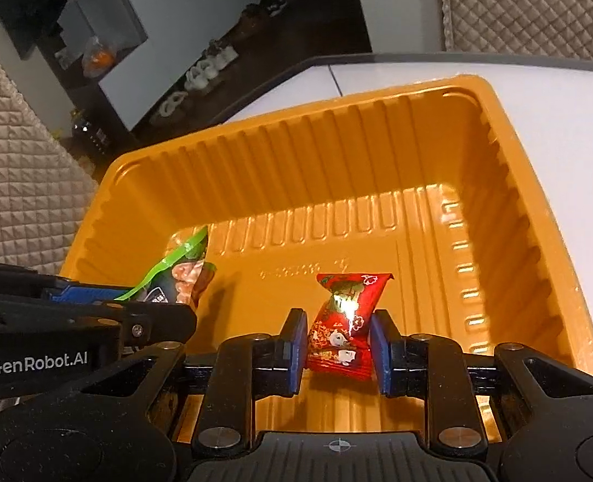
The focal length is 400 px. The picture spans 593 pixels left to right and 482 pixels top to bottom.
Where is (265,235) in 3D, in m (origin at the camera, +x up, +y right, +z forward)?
(0.004, -0.021, 0.284)

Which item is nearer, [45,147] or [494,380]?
[494,380]

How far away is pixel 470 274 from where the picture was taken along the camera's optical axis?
0.700 feet

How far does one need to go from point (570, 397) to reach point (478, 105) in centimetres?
18.7

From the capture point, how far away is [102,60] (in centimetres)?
179.2

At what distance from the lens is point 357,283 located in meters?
0.146

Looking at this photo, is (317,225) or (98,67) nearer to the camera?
(317,225)

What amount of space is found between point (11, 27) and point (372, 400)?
7.377 ft

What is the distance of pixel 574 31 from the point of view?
2.207ft

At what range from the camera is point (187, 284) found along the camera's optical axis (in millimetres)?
192

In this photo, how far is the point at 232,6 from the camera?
2.368 m

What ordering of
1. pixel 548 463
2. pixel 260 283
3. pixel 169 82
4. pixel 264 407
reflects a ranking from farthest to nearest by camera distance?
1. pixel 169 82
2. pixel 260 283
3. pixel 264 407
4. pixel 548 463

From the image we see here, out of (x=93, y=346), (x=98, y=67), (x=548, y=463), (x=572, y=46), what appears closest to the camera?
(x=548, y=463)

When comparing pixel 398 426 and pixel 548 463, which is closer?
pixel 548 463

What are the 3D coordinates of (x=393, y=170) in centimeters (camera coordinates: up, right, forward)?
(4.5, 6.3, 25.9)

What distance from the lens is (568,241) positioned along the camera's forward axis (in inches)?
8.09

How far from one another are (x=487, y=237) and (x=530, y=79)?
20.0 centimetres

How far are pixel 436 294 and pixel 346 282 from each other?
0.295 ft

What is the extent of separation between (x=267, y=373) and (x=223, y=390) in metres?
0.021

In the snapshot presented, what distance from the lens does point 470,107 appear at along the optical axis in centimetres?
21.3

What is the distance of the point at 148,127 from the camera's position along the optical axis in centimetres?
206.8

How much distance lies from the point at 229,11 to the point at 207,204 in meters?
2.550

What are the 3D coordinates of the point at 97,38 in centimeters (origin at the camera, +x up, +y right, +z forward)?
(105.5, -109.8, 182.4)
